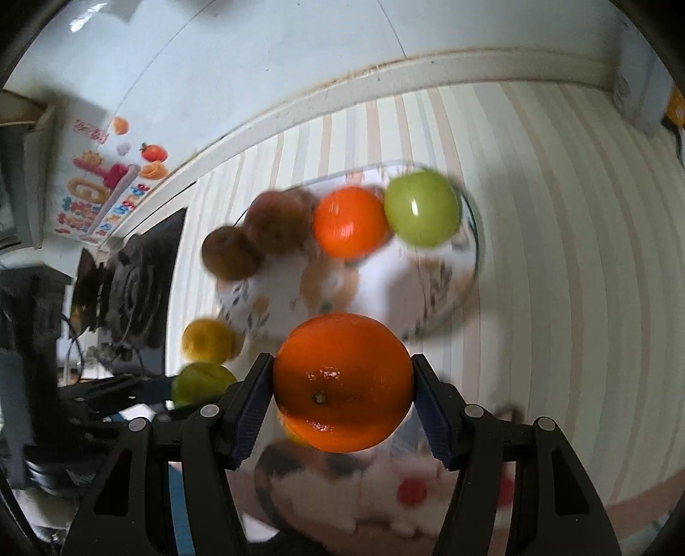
What's farther from the viewpoint: the knitted cat mat near [342, 488] or the point at [367, 161]?

point at [367, 161]

Which is the more faraway one, the point at [305, 368] or the point at [262, 247]?

point at [262, 247]

Which one's nearer, the point at [174, 134] or the black stove near [128, 273]?

point at [174, 134]

Is the point at [430, 102] nearer the camera than the orange near [342, 382], or is it the reverse?

orange near [342, 382]

